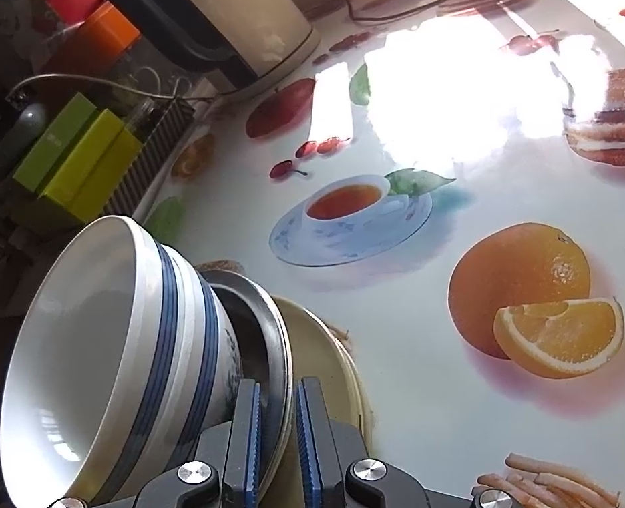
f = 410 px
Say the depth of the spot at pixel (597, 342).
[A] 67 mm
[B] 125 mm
B
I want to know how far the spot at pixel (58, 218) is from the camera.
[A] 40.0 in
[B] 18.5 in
B
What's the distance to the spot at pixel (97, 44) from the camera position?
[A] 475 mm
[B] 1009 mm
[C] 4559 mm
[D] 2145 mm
A
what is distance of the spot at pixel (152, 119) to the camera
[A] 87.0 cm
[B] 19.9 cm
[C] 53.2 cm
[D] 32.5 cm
C
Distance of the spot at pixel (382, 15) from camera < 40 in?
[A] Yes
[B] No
A
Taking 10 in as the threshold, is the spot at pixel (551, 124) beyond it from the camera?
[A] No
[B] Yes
A
